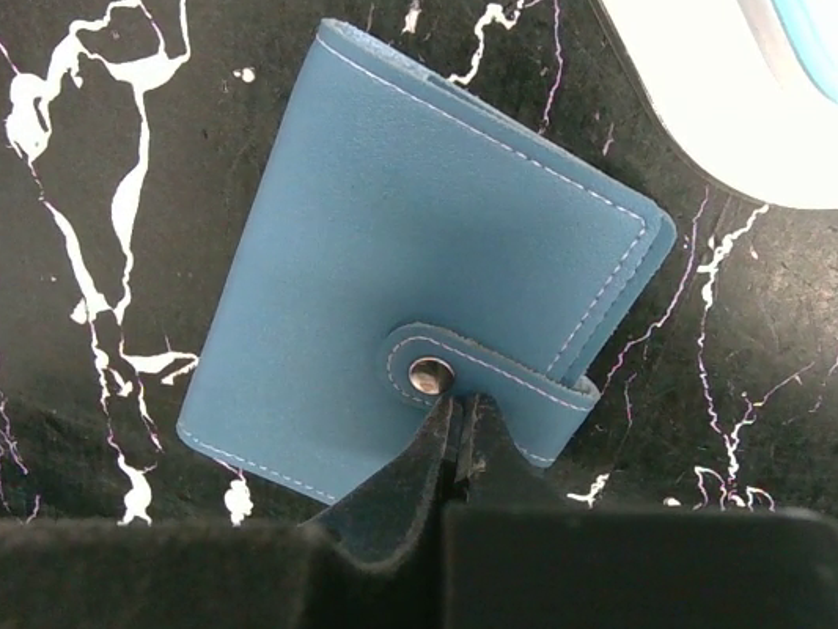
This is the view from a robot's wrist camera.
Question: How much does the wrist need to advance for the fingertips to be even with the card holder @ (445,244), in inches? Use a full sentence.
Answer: Depth-wise, along the approach, the card holder @ (445,244) lies in front of the fingers by 0.7 in.

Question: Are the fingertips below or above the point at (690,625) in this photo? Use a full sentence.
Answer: In the photo, the fingertips are above the point at (690,625).

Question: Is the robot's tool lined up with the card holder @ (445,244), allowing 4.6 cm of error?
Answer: Yes.

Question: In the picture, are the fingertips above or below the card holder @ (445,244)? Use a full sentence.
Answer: The fingertips appear below the card holder @ (445,244) in the picture.

